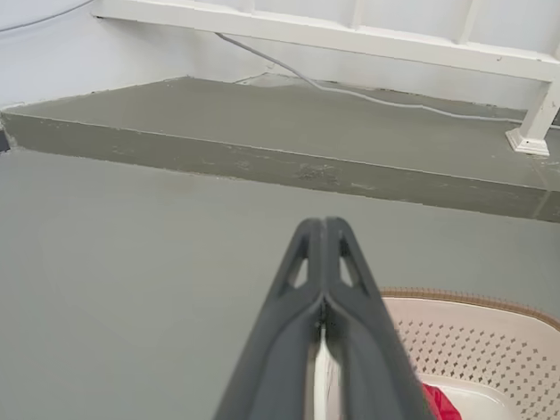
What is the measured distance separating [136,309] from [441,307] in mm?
392

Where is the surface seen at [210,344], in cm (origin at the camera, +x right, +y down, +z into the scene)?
(-8.8, 17.3, 56.8)

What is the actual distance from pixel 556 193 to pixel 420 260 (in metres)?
0.296

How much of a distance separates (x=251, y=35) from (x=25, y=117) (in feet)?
1.409

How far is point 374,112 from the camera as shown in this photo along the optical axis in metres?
0.908

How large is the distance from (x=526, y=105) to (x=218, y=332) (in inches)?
36.11

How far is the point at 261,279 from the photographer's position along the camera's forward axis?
65.0 cm

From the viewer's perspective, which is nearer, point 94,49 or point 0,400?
point 0,400

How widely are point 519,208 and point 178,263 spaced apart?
0.608 meters

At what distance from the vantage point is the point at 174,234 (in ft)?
2.323

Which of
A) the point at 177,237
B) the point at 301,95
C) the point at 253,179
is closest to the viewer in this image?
the point at 177,237

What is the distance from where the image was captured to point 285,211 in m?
0.763

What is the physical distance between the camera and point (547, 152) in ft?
2.734

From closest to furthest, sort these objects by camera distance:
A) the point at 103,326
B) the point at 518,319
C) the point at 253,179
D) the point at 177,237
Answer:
the point at 518,319, the point at 103,326, the point at 177,237, the point at 253,179

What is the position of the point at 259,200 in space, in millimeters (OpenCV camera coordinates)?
(-35, -18, 780)

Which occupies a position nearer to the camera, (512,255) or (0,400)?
(0,400)

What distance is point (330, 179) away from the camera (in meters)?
0.794

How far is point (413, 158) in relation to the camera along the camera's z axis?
791mm

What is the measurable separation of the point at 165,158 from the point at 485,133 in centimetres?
64.6

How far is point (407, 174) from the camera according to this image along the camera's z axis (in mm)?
766

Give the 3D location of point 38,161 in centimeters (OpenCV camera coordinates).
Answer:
(-44.0, -8.9, 81.9)

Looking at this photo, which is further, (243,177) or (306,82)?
(306,82)

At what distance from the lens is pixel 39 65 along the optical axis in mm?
789
